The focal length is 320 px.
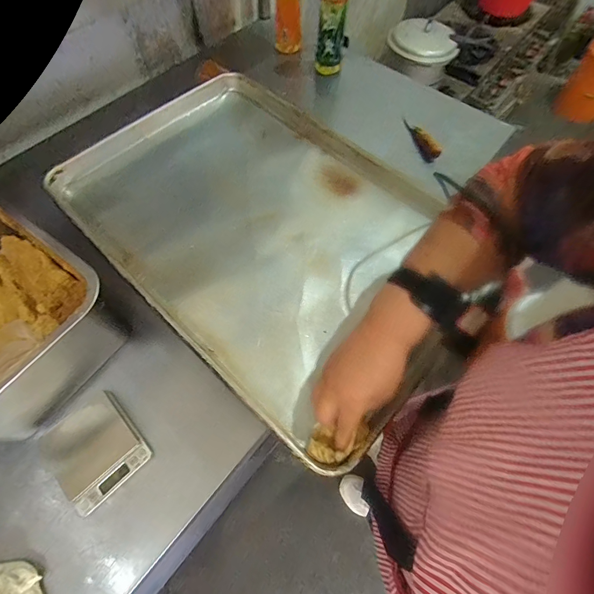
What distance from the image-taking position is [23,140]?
727mm

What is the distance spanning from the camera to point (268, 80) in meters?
0.915

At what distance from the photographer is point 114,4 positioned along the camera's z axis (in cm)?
67.3

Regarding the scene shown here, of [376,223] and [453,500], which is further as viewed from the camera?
[376,223]

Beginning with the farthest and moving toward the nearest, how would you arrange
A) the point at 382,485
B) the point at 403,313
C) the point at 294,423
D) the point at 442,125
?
1. the point at 442,125
2. the point at 382,485
3. the point at 294,423
4. the point at 403,313

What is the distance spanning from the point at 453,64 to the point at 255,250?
145.4 centimetres

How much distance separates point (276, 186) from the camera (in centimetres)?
52.6

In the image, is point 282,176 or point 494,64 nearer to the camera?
point 282,176

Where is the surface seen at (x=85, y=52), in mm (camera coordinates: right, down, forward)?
(-465, -539, 707)

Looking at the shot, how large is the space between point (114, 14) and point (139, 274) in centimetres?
64.7

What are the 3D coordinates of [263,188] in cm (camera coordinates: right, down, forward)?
(-5.5, -17.7, 52.4)

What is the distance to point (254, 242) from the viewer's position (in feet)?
1.581

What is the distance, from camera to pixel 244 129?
1.873 ft

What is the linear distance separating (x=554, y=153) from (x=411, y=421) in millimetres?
340

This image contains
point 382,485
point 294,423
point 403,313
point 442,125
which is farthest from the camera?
point 442,125

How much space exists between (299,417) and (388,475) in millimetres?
165

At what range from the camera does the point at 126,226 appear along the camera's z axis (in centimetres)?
48.5

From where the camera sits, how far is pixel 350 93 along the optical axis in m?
0.848

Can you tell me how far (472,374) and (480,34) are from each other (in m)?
2.421

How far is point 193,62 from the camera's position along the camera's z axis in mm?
914

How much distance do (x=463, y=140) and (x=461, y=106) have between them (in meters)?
0.112

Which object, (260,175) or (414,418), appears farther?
(260,175)

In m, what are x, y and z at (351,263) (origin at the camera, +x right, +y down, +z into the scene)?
(0.081, -0.050, 0.475)
